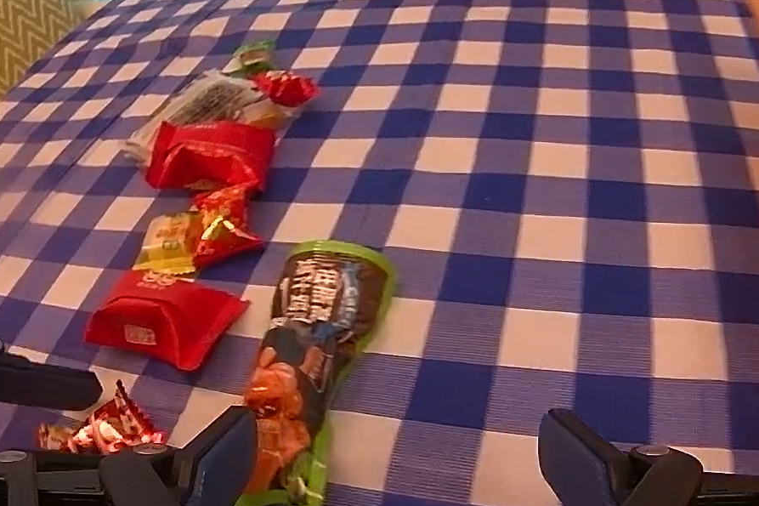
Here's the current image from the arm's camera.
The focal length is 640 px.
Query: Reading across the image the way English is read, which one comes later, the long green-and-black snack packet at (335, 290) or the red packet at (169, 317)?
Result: the long green-and-black snack packet
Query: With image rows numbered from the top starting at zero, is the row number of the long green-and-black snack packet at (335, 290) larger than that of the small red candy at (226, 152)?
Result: yes
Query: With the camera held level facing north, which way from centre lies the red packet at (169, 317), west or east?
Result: west
